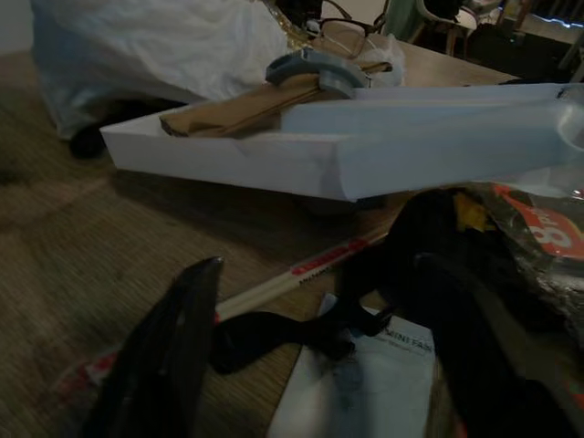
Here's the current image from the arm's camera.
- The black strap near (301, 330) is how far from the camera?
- 14.0 centimetres.
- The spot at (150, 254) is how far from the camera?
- 16.8 centimetres.
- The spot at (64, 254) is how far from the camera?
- 16.5 centimetres.
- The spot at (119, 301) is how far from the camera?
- 14.8 centimetres.
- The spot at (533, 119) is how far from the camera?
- 9.8 centimetres.
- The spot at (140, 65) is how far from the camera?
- 18.7 centimetres.
